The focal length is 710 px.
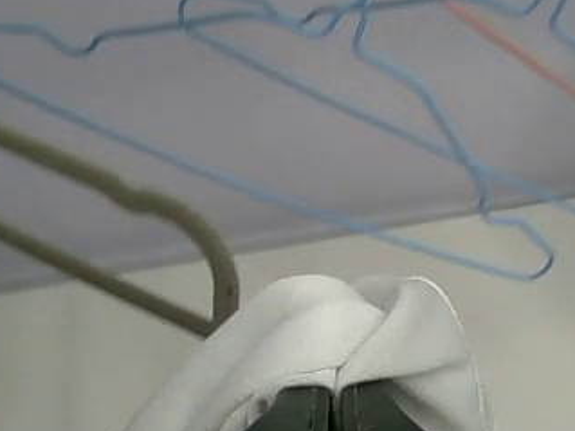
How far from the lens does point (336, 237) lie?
3.028ft

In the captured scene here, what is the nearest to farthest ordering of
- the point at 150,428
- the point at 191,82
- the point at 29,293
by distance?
the point at 150,428, the point at 191,82, the point at 29,293

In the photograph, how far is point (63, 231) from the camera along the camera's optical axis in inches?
33.24

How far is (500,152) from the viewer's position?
0.938 m

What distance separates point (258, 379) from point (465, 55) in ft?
2.542

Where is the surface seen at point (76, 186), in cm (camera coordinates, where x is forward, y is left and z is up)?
(81.3, 23.4, 3.1)

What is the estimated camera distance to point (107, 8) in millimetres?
704

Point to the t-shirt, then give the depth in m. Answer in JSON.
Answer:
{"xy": [368, 348], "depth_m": 0.121}

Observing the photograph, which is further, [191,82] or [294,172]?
[294,172]

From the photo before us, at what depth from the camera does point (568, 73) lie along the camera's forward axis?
0.884 m

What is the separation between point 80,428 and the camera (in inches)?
27.22

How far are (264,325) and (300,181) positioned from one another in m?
0.758

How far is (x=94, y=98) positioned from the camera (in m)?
0.755

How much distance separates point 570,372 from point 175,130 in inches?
20.05

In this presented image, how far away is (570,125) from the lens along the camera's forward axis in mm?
937

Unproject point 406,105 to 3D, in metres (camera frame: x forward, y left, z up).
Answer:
(0.854, -0.145, 0.132)

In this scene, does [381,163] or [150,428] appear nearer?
[150,428]

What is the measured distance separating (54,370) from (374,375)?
697 mm
